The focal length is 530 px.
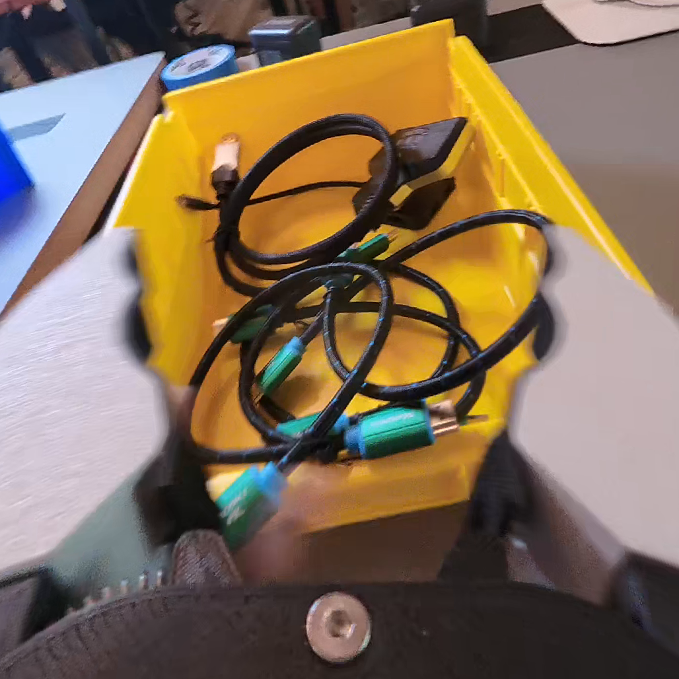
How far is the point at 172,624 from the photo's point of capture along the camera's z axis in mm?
55

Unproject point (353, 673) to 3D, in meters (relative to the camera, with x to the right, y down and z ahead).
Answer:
(0.001, 0.028, 0.052)

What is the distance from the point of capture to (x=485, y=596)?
0.056 meters

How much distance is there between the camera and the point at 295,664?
0.052 metres

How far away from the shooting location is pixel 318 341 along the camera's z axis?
316 mm

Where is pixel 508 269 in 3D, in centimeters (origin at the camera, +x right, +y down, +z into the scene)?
(9.7, -4.3, 29.7)

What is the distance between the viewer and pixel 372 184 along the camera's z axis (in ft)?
1.161

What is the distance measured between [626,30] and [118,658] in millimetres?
607

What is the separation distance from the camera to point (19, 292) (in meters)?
0.375

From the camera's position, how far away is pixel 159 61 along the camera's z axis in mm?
641

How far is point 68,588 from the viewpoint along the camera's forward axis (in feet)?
0.215

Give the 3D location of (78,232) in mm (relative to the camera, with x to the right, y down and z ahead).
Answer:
(-217, -95, 438)

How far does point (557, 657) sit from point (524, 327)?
147mm

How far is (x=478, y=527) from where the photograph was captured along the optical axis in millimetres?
226
